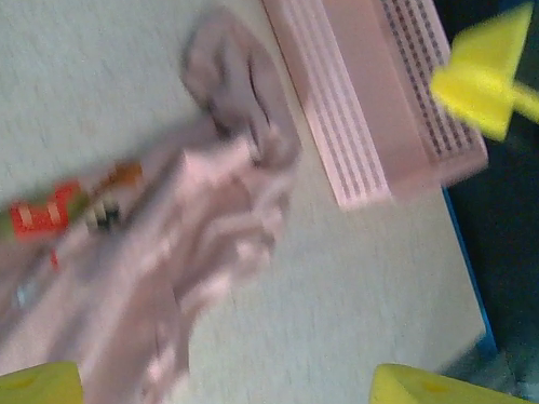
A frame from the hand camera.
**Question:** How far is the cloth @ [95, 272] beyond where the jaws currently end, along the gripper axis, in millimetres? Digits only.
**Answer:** 205

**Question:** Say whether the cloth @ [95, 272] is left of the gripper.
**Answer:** yep

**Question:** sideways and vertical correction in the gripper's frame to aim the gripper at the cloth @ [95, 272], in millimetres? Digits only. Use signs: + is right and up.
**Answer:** [-101, -104]

